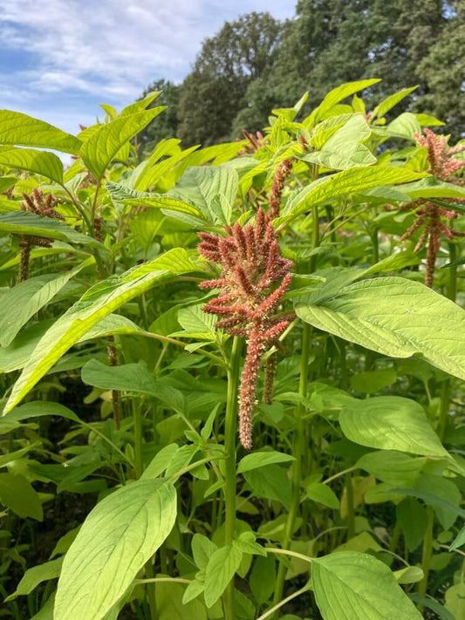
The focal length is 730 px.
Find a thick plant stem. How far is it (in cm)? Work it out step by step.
Pixel: (297, 462)
Edges: (276, 603), (310, 326)
Size in pixels = √((310 − 276)² + (603 − 326)²) = 279 px
Physical size ≈ 42.6 cm
Distance = focal length × physical size ÷ size in pixels = 730 × 42.6 ÷ 279 = 111.5 cm
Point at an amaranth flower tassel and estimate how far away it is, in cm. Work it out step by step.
Pixel: (248, 299)
Edges: (251, 446), (258, 210)
Size in pixels = √((258 − 251)² + (446 − 210)²) = 236 px
Physical size ≈ 25.6 cm
Distance = focal length × physical size ÷ size in pixels = 730 × 25.6 ÷ 236 = 79.2 cm
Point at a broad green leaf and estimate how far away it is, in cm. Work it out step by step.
Pixel: (343, 187)
Edges: (276, 220), (423, 174)
Size in pixels = √((423 − 276)² + (220 − 174)²) = 154 px
Physical size ≈ 17.2 cm
Distance = focal length × physical size ÷ size in pixels = 730 × 17.2 ÷ 154 = 81.5 cm
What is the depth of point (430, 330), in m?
0.744
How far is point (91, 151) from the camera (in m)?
1.019
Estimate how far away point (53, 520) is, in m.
1.664
